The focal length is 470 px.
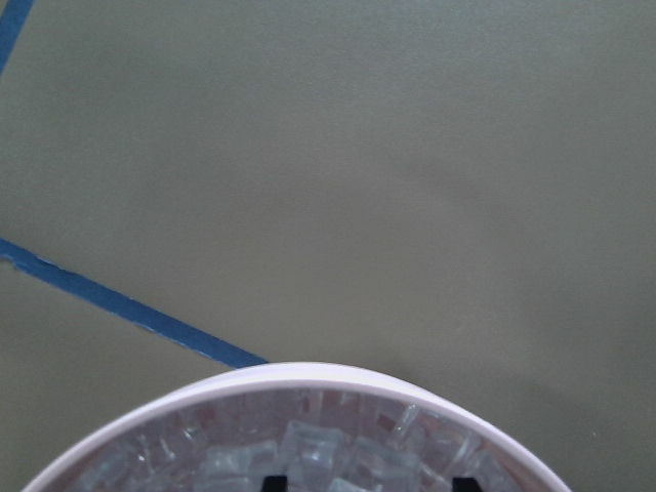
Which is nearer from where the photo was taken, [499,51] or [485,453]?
[485,453]

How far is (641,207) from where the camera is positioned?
0.227 meters

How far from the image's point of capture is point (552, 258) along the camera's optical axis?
8.91 inches

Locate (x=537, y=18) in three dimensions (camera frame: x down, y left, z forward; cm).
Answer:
(-10.6, -9.7, 22.1)

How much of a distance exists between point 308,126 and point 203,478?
15.0cm

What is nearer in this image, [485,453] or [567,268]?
[485,453]

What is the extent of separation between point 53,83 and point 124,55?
3.4 centimetres

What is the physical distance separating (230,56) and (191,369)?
0.478ft

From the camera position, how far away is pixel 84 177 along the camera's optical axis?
0.710ft

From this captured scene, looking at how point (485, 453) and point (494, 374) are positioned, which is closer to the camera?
point (485, 453)

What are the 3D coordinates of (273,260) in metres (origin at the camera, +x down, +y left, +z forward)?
(0.008, 0.026, 0.221)

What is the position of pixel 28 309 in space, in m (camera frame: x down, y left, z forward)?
(0.030, 0.139, 0.218)

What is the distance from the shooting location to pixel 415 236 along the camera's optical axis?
224mm

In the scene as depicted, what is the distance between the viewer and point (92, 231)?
21.8cm

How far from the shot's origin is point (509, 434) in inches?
9.01

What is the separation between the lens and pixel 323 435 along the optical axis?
6.49 inches

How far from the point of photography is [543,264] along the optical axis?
226 millimetres

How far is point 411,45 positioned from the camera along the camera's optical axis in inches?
8.64

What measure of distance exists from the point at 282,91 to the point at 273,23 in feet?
0.103

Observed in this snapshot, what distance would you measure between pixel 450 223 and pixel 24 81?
20.6 cm
